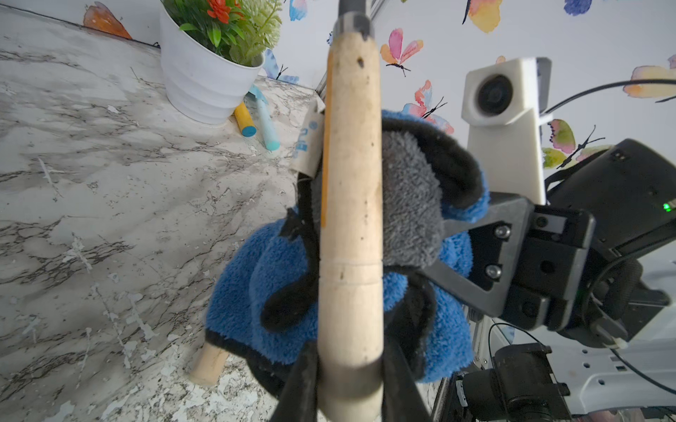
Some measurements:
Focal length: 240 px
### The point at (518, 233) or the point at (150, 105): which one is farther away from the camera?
the point at (150, 105)

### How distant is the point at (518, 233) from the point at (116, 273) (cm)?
approx 31.2 cm

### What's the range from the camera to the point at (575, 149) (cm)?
That's 47.0 cm.

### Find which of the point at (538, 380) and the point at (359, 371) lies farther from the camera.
The point at (538, 380) lies farther out.

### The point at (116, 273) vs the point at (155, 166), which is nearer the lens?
I'd say the point at (116, 273).

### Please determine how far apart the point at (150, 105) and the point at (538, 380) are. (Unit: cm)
roughly 63.4 cm

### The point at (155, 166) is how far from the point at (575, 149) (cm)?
About 72.0 cm, straight-line.

